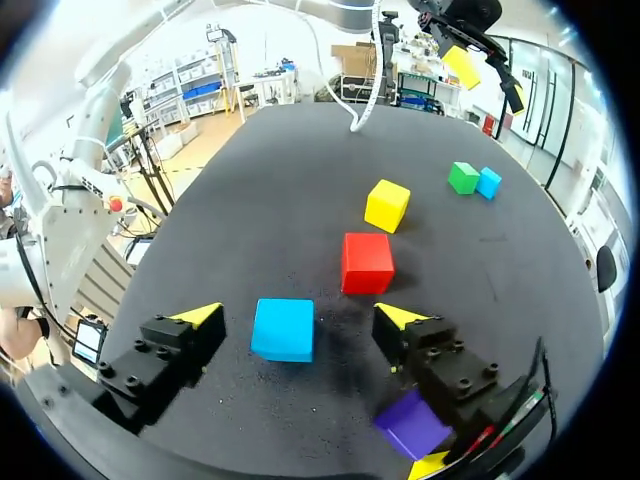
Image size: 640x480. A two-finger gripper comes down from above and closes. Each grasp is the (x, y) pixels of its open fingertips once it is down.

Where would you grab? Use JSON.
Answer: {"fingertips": [[326, 270], [397, 270]]}

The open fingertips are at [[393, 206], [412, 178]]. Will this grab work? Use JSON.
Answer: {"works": false, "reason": "finger_hits_object"}

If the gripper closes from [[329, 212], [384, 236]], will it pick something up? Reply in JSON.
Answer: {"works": false, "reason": "slips"}

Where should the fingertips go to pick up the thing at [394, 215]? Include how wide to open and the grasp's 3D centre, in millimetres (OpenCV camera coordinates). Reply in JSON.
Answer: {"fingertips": [[360, 201], [411, 224]], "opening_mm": 52, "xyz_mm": [72, -18, 181]}

